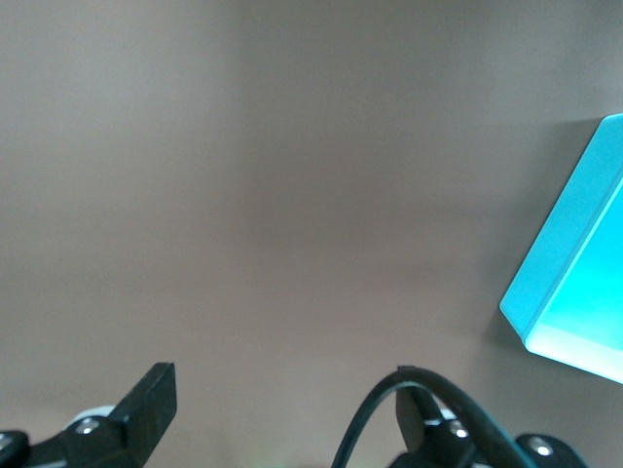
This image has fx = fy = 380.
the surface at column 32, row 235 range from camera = 523 millimeters
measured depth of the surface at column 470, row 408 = 100 millimeters
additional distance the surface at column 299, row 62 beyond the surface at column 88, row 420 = 348 millimeters
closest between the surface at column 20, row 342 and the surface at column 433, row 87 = the surface at column 433, row 87
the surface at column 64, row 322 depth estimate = 560 millimeters
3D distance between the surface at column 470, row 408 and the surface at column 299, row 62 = 443 millimeters
